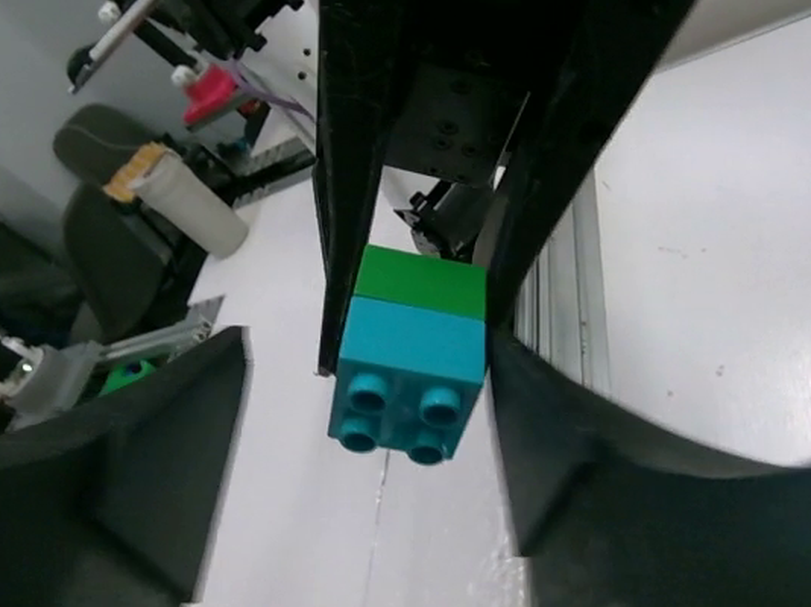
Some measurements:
(1) Relative to the TCP, is the cyan-and-green lego off to the right?
A. No B. Yes
Solution: B.
